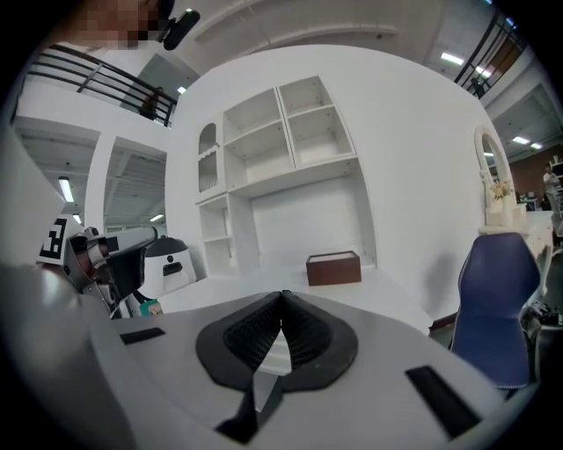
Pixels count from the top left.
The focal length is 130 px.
checking depth order, the point at column 315, row 119 or the point at column 185, row 211 nearer the camera? the point at column 315, row 119
Is the point at column 368, row 185 at a shallower depth than the point at column 209, row 242? yes
Give me the range from the camera to the point at column 226, row 155. [mm] 725 mm
Tell me the distance from the viewpoint to the point at column 298, row 172. [mm] 611 mm
What is the distance between the camera and the point at column 364, row 175? [mm] 488 mm
what is distance between the point at column 368, row 185 and the point at column 226, row 155
[mm] 787 mm
